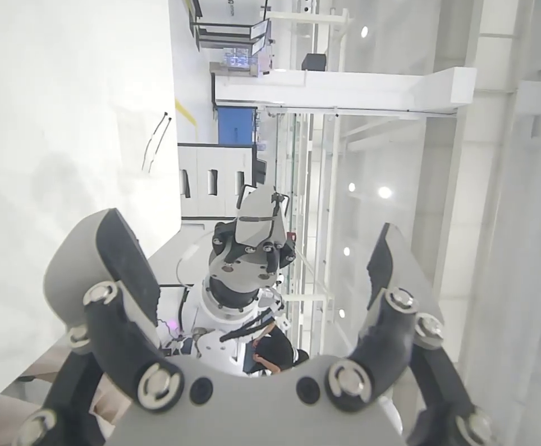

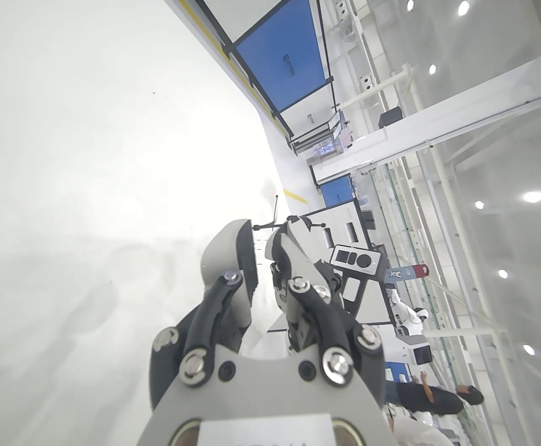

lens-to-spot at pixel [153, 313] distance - 0.17m
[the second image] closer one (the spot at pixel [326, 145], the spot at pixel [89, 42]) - the spot at pixel [89, 42]
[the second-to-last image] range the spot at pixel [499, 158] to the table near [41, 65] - 2.81m
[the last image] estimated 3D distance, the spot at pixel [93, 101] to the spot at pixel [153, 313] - 0.20m
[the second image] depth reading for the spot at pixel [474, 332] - 3.02m
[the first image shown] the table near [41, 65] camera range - 0.19m
